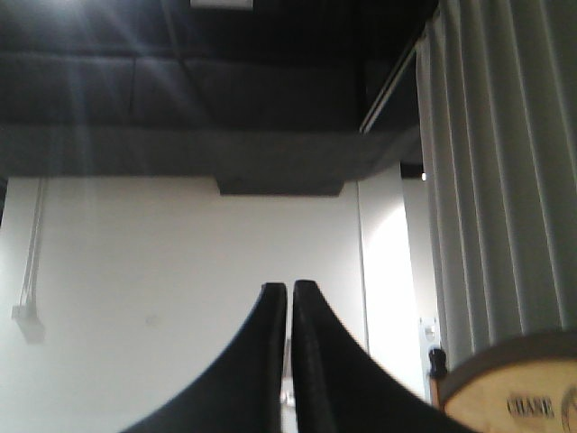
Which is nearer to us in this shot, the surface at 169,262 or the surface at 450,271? the surface at 450,271
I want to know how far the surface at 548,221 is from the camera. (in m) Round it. about 1.1 metres
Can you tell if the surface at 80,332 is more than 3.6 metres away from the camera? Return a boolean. false
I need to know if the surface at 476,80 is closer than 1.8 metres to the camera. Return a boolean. true
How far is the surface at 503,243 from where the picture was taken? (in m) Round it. about 1.3 metres
